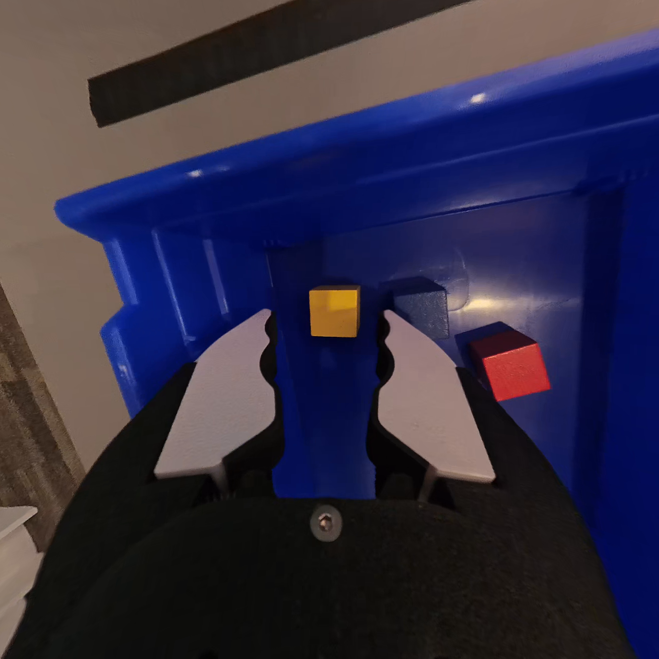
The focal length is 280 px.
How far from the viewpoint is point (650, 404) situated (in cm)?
13.2

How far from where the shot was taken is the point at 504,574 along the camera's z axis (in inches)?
1.72

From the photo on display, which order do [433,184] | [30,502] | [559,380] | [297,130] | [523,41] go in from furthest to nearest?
1. [30,502]
2. [559,380]
3. [523,41]
4. [433,184]
5. [297,130]

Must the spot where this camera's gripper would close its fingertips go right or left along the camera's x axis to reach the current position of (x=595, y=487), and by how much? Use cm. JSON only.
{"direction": "right", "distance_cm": 16.4}

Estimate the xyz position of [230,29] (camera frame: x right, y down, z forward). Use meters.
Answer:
(-0.051, -0.156, 0.144)

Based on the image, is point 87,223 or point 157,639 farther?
point 87,223

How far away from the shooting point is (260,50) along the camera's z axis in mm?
144

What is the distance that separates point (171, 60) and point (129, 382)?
7.10 inches

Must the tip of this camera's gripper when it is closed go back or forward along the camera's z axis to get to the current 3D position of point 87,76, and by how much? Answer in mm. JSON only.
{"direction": "forward", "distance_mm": 19}

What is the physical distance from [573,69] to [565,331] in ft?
0.464

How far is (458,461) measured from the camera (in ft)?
0.210

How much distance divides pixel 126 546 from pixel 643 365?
20.5 cm

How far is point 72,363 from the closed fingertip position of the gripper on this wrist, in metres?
0.227

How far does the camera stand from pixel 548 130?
0.218 feet

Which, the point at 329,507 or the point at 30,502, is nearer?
the point at 329,507

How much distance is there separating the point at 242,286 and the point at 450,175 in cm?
10.4

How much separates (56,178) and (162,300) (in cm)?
17.4

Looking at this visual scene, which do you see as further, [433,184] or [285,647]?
[433,184]

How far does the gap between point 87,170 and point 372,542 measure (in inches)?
9.95

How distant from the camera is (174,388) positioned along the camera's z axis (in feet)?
0.268

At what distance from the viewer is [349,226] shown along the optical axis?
0.474 ft

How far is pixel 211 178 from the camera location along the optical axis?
6.7cm

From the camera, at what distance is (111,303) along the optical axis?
0.203 metres

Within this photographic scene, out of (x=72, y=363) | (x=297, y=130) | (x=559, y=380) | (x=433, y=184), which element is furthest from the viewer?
(x=72, y=363)

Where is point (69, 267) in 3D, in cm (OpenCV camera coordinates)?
(-18.9, -4.5, 20.1)

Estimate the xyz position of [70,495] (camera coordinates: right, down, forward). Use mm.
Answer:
(-1374, 878, 1467)

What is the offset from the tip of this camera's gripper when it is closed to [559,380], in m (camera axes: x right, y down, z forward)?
(0.132, 0.037, 0.014)
